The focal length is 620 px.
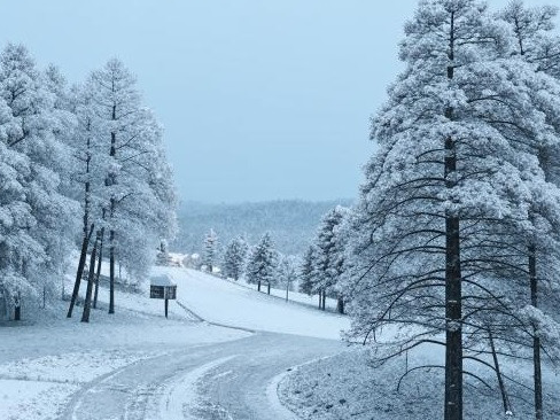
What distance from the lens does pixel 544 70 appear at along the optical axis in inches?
795

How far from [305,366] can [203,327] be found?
13726 millimetres

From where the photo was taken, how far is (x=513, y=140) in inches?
659

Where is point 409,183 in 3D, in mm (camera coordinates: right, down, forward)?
(3266, -682, 16115)

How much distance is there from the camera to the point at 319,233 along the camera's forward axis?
240ft

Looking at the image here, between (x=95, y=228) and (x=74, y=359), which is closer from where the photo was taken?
(x=74, y=359)

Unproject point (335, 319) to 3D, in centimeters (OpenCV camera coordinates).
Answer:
(507, 1014, 5739)

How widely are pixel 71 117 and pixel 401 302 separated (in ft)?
74.5

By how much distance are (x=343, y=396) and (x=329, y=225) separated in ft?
161

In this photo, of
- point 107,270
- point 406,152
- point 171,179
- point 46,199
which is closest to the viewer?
point 406,152

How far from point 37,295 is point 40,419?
1664 centimetres

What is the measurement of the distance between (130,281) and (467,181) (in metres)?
44.3

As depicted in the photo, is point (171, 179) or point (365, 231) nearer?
point (365, 231)

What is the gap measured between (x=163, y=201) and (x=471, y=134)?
2533 cm

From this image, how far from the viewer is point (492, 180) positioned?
1550 cm

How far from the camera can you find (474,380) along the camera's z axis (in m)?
22.0

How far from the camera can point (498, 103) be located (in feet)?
54.2

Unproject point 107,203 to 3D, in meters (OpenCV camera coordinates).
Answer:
(-9.85, -0.36, 34.37)

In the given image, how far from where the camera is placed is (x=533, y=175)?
16.1 m

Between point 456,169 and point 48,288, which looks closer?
point 456,169

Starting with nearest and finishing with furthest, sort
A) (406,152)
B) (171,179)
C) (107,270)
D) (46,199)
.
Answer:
1. (406,152)
2. (46,199)
3. (171,179)
4. (107,270)

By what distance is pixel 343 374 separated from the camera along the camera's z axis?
2381 cm

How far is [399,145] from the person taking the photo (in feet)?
50.9
